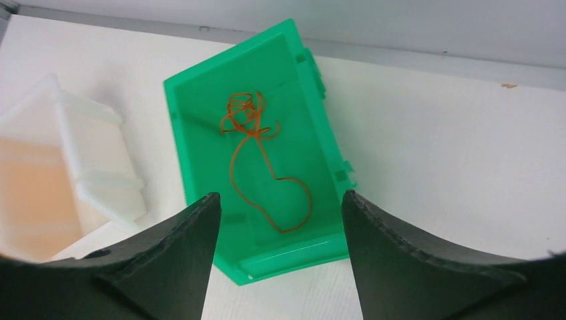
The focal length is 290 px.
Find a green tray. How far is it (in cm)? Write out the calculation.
Position in the image: (267, 66)
Edge pixels: (224, 51), (297, 269)
Size in pixels = sqrt((297 - 224)^2 + (269 - 51)^2) = 230 px
Physical size: about 17.9 cm
Depth = focal length * physical size / size in pixels = 290 * 17.9 / 230 = 22.6 cm
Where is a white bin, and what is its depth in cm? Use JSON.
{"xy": [81, 165], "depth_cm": 26.3}
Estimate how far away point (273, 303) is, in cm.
26.6
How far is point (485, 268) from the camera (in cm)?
4.5
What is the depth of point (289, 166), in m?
0.277
